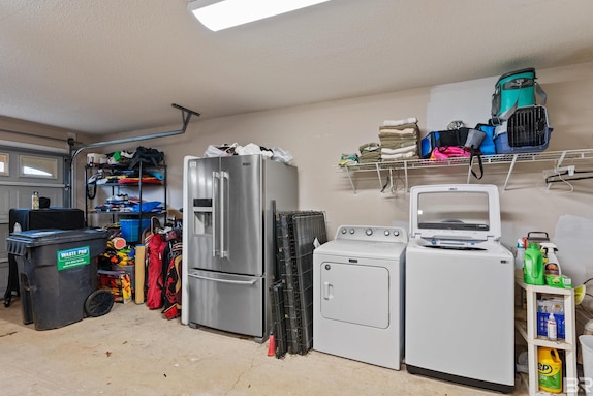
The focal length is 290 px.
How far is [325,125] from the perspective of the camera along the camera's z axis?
3304 mm

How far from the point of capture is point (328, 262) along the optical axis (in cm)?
243

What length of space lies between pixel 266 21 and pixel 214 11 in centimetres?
32

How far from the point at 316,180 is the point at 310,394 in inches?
81.7

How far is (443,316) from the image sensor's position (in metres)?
2.03

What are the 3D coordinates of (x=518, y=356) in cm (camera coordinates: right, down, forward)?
(171, 122, 220)

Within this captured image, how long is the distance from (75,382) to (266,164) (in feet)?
7.13

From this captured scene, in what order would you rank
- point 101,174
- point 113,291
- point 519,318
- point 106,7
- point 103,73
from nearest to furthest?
point 106,7 < point 519,318 < point 103,73 < point 113,291 < point 101,174

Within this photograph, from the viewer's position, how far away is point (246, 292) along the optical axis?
272 cm

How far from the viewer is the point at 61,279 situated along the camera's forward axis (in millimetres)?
3002

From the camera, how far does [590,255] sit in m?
2.28

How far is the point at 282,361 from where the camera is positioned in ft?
7.72

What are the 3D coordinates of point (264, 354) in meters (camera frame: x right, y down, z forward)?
(-0.27, 1.33, 2.46)

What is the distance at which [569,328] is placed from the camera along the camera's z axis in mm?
1829

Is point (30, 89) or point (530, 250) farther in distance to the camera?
point (30, 89)

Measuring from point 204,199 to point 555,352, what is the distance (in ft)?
10.1

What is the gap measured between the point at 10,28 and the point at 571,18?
11.7 ft

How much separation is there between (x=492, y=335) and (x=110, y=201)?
15.7 feet

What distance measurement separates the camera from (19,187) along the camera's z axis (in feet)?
13.7

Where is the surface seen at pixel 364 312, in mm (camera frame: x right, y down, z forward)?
(537, 907, 2276)

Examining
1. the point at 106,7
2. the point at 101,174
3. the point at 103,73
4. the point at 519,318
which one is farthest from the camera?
the point at 101,174

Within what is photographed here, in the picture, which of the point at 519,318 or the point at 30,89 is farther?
the point at 30,89

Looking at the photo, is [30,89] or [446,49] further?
[30,89]
